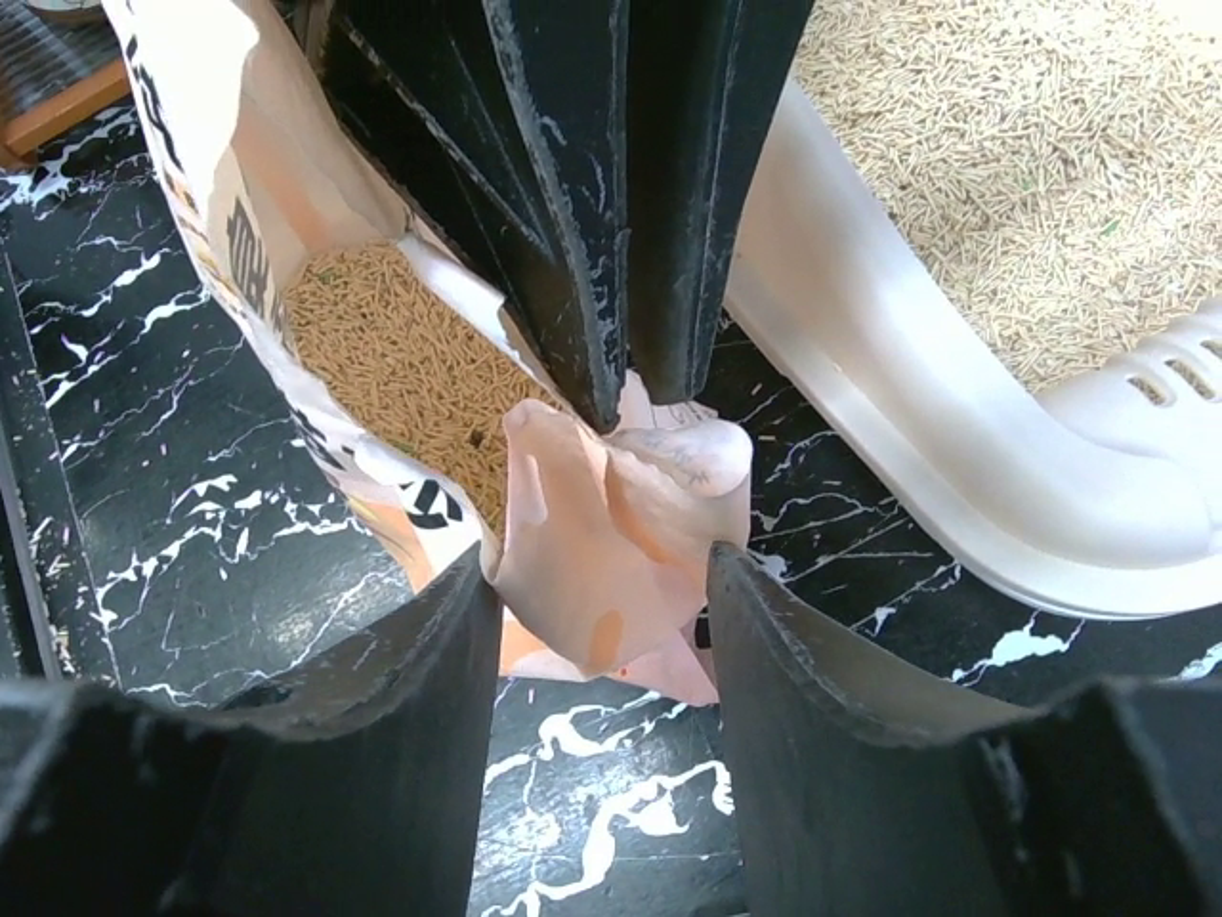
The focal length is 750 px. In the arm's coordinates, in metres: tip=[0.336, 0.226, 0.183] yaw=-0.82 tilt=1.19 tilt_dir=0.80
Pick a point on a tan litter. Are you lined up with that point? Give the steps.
Tan litter: at (1037, 138)
Spot straight below the gripper: (613, 569)
Gap right in the picture ≈ 0.164 m
Gap up in the picture ≈ 0.200 m
Picture right, in the arm's axes = (cos(yaw), sin(yaw)) = (cos(-0.82), sin(-0.82)) = (0.682, -0.731)
Picture up, in the arm's axes = (-sin(yaw), cos(yaw)) = (0.731, 0.682)
Move = gap right * picture right + gap up * picture up = 0.164 * (0.682, -0.731) + 0.200 * (0.731, 0.682) = (0.258, 0.017) m
Target = tip + move = (0.336, 0.226) + (0.258, 0.017) = (0.594, 0.243) m
Length of the move = sqrt(0.258^2 + 0.017^2) = 0.259 m
Lined up (within 0.02 m)? 0.259 >= 0.02, so no
